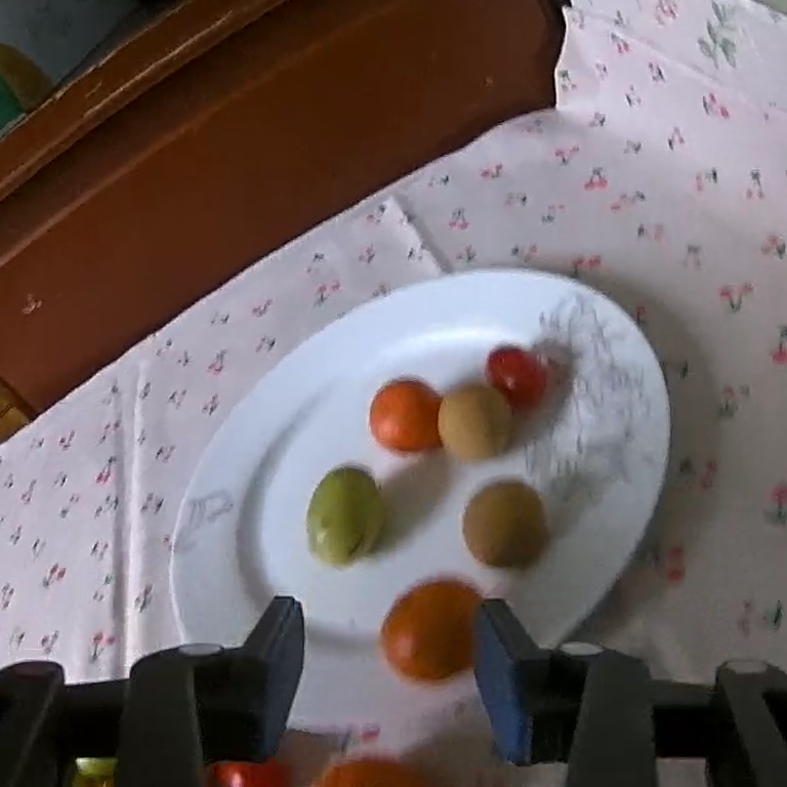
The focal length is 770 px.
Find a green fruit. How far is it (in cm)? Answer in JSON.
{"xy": [344, 513], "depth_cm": 26.0}
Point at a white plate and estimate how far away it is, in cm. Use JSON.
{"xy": [248, 528], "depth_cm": 30.9}
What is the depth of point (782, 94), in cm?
24.1
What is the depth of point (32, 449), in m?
0.471
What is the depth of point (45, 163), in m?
0.378
